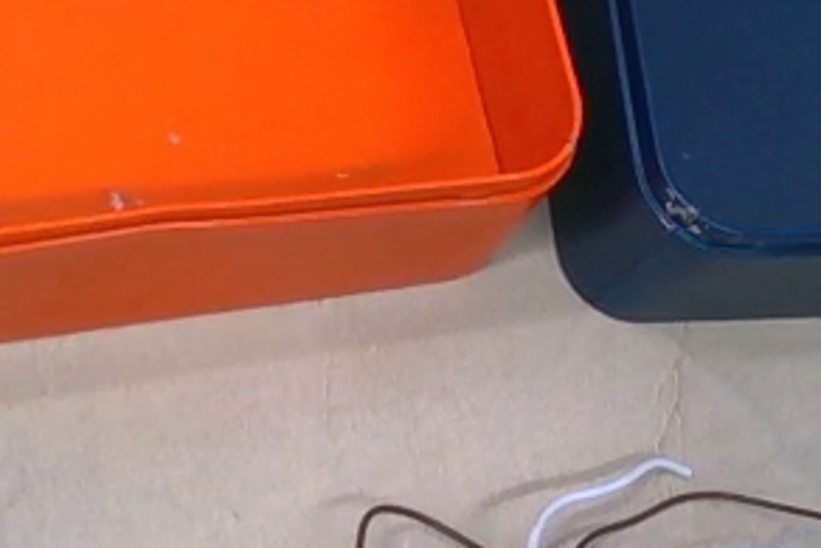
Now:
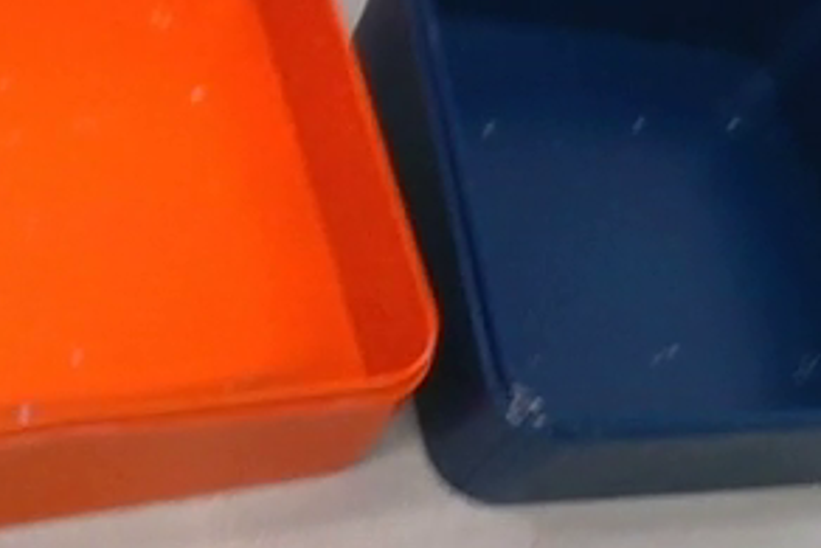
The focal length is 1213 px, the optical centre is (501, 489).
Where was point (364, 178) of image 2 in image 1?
out of view
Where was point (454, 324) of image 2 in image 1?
[600, 113]
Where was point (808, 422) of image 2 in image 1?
out of view
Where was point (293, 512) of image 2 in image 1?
[411, 321]
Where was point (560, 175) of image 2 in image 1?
out of view
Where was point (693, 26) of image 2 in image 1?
out of view
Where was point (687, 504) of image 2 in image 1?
out of view
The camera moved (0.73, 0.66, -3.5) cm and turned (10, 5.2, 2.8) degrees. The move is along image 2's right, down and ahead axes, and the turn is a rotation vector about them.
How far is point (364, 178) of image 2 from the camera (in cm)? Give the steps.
In image 1: out of view, so can't triangulate
Depth ≈ 33.8 cm
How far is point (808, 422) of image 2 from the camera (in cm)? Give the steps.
In image 1: out of view, so can't triangulate
Depth ≈ 35.3 cm
